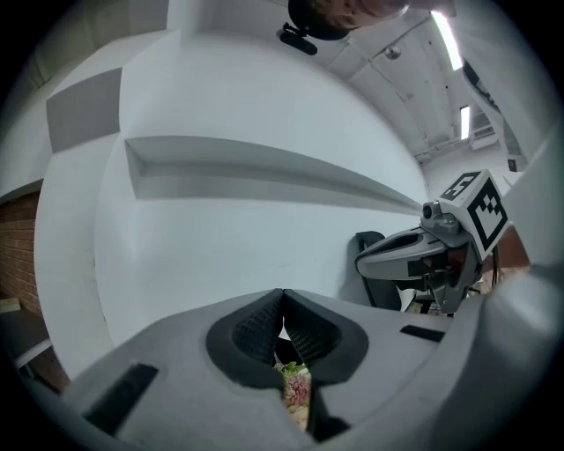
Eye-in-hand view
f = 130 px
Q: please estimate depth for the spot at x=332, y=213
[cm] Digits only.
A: 70.9
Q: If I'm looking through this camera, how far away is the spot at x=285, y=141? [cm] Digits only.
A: 45.0
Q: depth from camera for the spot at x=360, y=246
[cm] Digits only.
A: 75.2
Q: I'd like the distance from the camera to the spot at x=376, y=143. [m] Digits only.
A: 0.833
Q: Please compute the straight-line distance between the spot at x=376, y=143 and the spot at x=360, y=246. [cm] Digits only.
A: 83.8
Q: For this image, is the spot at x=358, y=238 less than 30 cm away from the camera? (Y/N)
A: N
